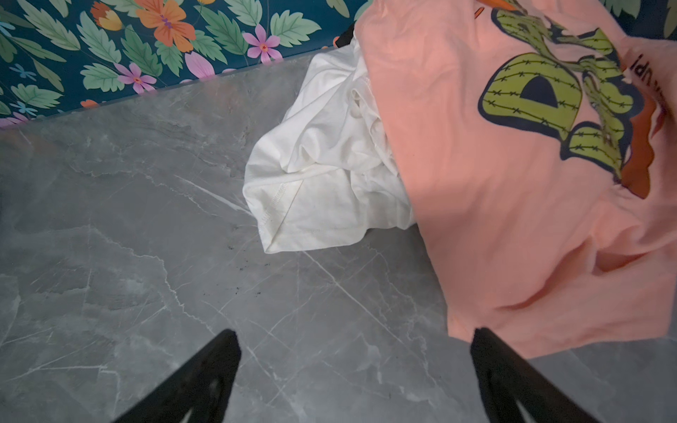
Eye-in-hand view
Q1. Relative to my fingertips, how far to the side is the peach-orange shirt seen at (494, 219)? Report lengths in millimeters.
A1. 110 millimetres to the right

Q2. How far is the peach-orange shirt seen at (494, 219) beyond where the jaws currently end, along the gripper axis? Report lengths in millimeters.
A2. 97 millimetres

